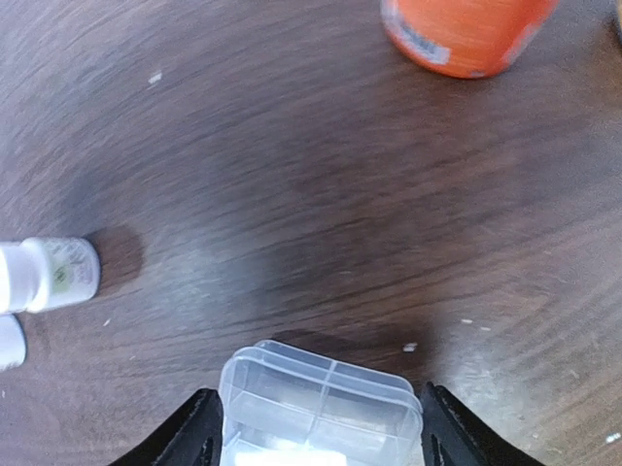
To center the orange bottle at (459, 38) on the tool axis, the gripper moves 0.040 meters to the right and 0.107 meters up.
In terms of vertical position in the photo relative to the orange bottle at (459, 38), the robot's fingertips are further down.
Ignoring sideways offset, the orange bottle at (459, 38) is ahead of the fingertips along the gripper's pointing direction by 0.033 meters.
